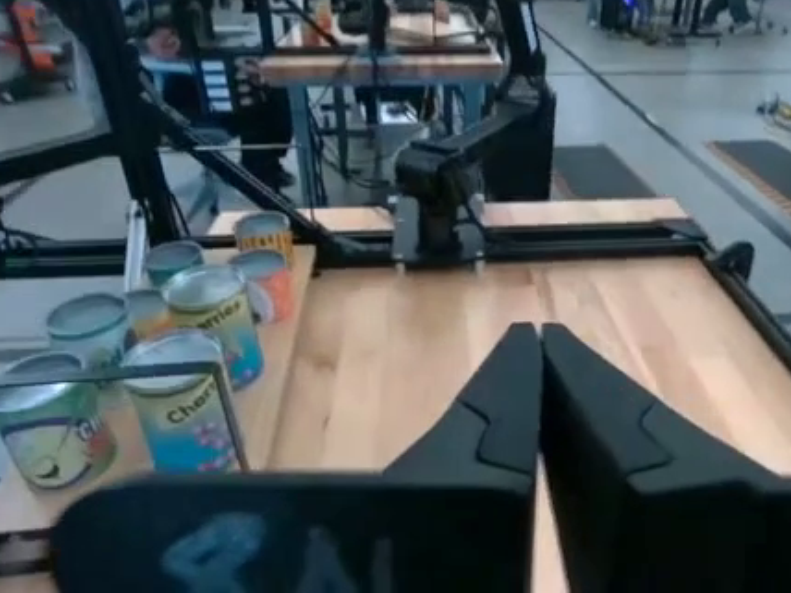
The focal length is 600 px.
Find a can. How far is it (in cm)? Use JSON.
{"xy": [206, 290], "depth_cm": 51.1}
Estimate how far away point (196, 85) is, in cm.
202.1
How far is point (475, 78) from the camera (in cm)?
193.9
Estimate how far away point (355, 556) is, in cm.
3.4
